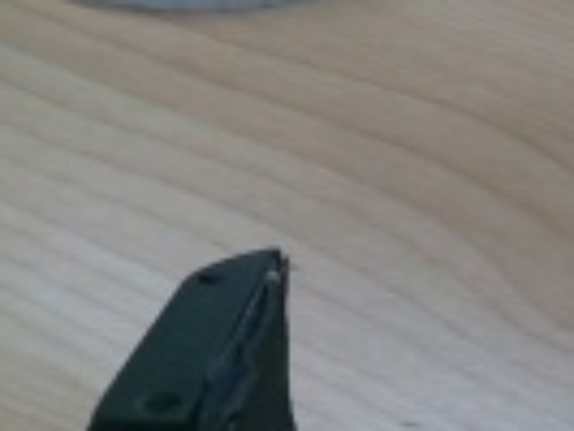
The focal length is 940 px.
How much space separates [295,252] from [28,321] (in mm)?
51

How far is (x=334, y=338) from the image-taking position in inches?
6.71

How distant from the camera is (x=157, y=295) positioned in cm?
18.2

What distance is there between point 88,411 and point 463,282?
0.233 ft

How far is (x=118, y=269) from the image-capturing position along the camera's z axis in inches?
7.36

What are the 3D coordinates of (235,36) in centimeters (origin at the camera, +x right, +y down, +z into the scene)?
(-1.1, -4.0, 21.8)

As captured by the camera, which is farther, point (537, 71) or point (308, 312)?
point (537, 71)

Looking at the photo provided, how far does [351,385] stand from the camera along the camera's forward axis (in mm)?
164

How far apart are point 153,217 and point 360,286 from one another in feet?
0.148

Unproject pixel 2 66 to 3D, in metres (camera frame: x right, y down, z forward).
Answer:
(-0.062, -0.033, 0.224)

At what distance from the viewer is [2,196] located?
0.663 feet

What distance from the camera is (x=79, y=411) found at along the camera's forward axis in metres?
0.171

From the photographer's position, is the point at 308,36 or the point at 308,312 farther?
the point at 308,36

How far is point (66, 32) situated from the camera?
8.92 inches

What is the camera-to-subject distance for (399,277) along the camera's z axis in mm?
175

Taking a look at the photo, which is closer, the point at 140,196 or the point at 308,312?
the point at 308,312

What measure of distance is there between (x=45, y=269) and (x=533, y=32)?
0.113 m

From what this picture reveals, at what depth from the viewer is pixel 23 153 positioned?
0.208 metres

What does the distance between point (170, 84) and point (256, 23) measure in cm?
2.4

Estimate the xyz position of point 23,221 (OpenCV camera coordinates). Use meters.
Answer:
(-0.051, 0.002, 0.197)

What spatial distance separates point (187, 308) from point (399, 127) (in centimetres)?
11.3
